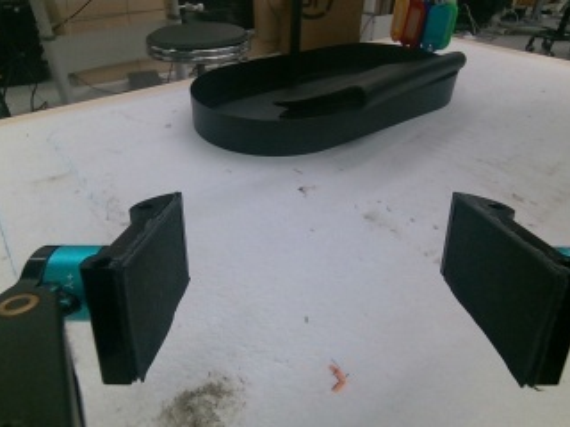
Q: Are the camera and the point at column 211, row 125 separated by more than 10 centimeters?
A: Yes
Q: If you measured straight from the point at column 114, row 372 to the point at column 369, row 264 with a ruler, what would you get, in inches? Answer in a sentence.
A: The distance separating the point at column 114, row 372 and the point at column 369, row 264 is roughly 6.2 inches.
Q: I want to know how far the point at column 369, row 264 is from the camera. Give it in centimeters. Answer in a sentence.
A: In camera coordinates, the point at column 369, row 264 has a depth of 20.9 centimeters.
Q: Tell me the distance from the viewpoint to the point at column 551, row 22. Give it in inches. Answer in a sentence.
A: From where the picture was taken, the point at column 551, row 22 is about 125.7 inches away.
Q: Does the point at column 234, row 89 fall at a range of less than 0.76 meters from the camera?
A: Yes
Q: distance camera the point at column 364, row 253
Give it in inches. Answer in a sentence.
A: Relative to the camera, the point at column 364, row 253 sits at a depth of 8.5 inches.
